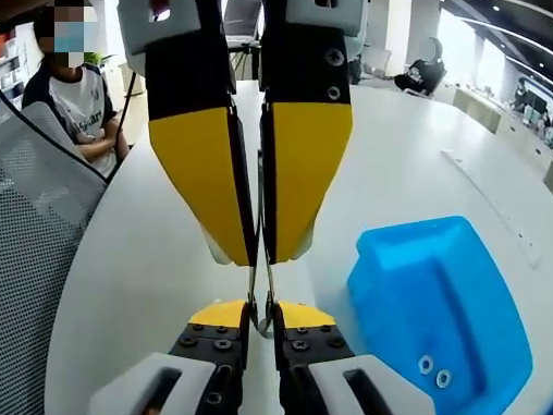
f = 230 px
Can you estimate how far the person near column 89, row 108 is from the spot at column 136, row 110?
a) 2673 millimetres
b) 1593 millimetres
a

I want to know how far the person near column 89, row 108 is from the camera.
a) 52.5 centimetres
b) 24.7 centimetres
a

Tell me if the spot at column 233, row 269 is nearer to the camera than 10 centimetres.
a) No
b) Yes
a

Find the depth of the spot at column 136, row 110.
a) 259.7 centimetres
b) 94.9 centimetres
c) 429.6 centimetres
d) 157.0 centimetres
a

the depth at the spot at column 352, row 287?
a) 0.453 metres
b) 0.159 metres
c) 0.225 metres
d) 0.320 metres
b

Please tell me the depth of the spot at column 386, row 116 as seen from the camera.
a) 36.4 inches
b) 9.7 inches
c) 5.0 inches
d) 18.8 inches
d

